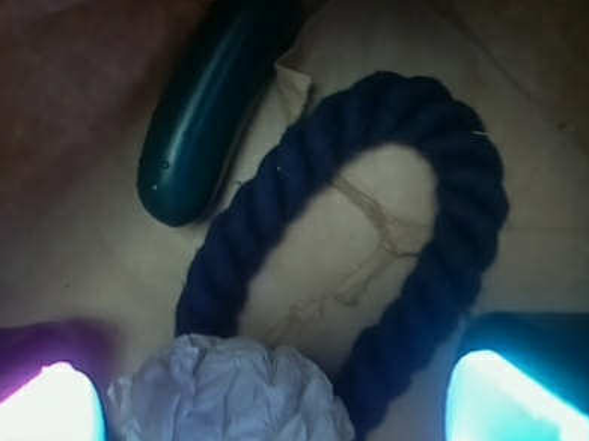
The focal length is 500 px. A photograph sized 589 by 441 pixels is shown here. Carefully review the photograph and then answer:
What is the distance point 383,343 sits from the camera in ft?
0.469

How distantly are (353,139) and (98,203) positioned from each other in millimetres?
82

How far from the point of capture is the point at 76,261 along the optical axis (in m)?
0.154

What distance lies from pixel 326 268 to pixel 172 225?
0.159 feet

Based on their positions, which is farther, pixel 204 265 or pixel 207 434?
pixel 204 265

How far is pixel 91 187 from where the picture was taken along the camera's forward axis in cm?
15.0

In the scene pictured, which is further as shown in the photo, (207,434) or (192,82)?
(192,82)

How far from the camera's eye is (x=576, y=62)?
155mm

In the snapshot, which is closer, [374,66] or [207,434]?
[207,434]

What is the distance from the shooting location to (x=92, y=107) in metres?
0.137

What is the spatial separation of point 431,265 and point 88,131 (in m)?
0.107

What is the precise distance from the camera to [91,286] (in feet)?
0.507

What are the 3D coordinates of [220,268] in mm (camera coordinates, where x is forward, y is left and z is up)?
(143, 21, -14)

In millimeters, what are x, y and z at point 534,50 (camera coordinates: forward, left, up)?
(156, -76, 53)

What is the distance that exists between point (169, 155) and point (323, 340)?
2.80 inches

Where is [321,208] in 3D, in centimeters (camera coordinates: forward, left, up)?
(15.6, -0.9, 0.4)

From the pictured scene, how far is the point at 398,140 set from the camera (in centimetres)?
15.3

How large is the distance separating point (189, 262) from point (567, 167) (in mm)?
122

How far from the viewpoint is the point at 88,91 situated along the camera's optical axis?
0.133m

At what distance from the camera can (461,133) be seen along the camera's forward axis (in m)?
0.147

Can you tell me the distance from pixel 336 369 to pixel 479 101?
95 millimetres
